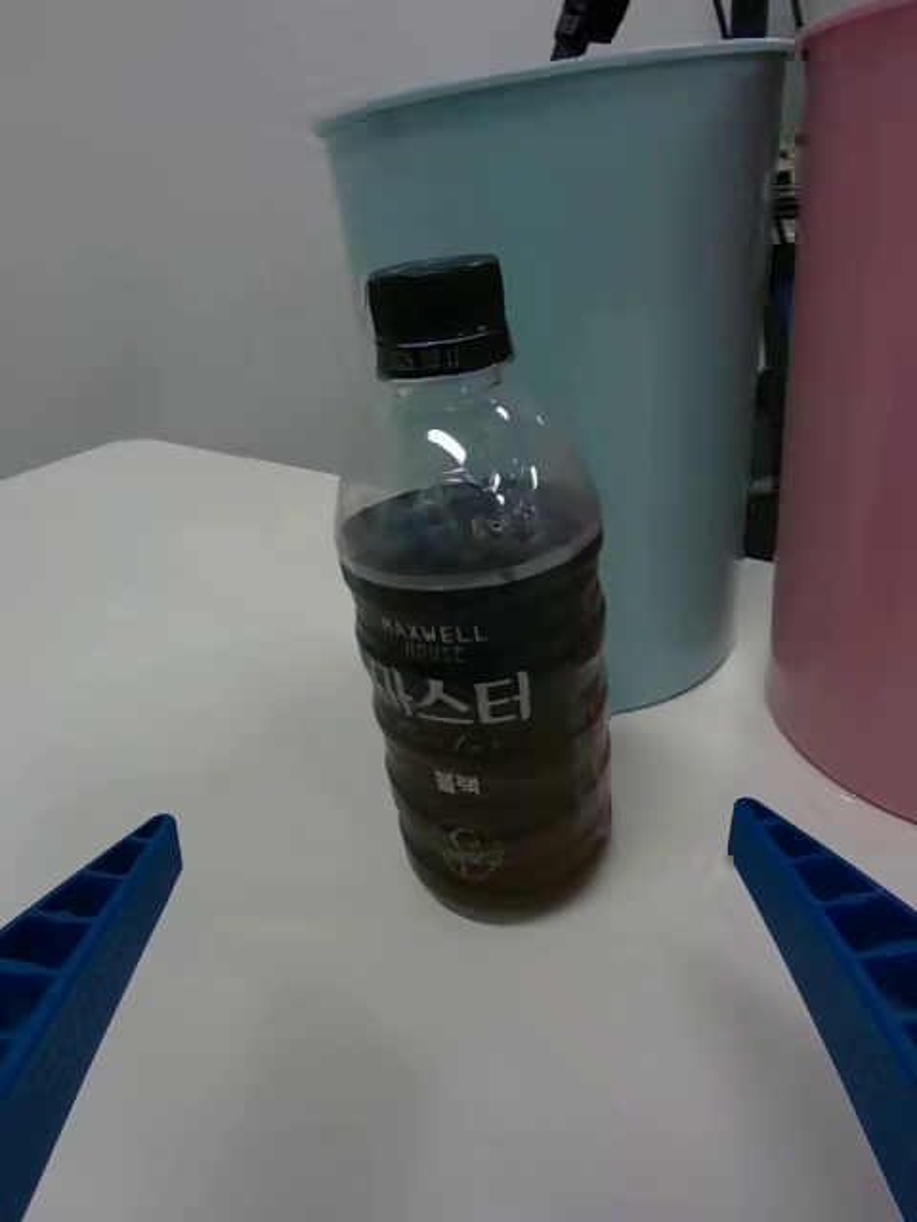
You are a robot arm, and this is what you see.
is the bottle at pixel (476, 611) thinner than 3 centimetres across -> Nope
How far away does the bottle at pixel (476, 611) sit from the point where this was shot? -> About 6.7 inches
